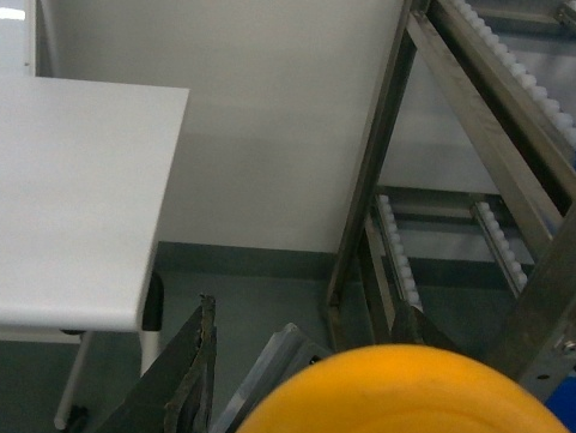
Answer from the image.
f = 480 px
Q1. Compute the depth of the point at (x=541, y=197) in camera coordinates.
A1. About 54.1 centimeters from the camera.

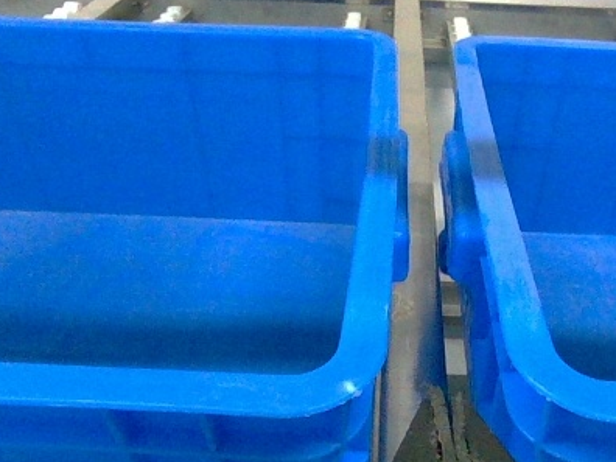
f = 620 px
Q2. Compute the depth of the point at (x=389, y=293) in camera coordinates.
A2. About 21.8 centimeters from the camera.

